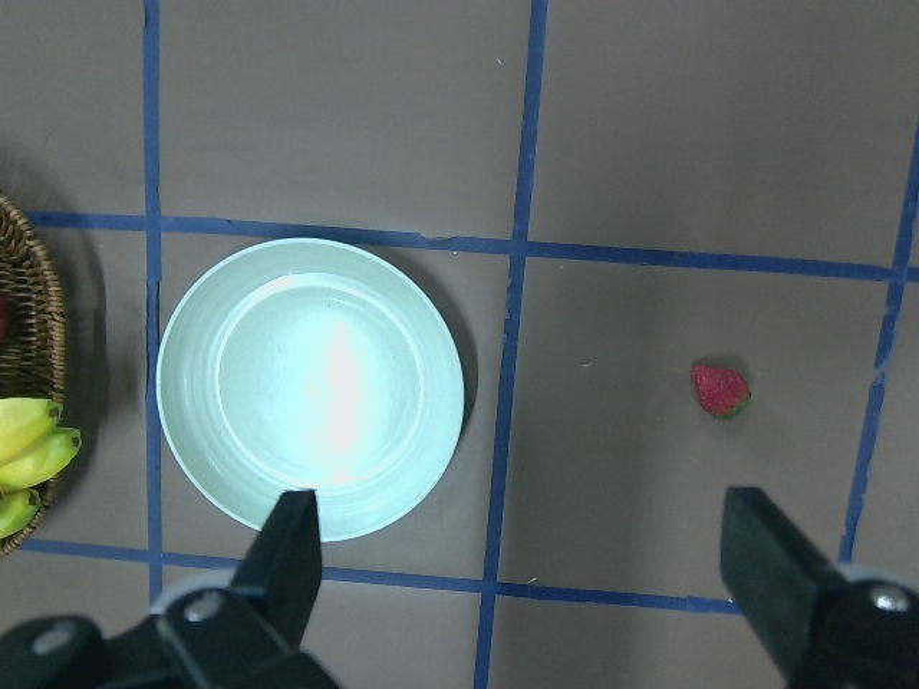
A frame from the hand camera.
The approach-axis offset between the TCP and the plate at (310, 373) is 27.7 centimeters.
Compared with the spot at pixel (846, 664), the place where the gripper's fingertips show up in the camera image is higher.
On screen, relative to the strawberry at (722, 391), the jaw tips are lower.
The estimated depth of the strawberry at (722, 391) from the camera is 41.0 centimeters.
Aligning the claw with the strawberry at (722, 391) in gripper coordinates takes 13.7 centimeters right and 4.3 centimeters down.
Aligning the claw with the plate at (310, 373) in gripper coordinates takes 12.3 centimeters left and 4.0 centimeters down.
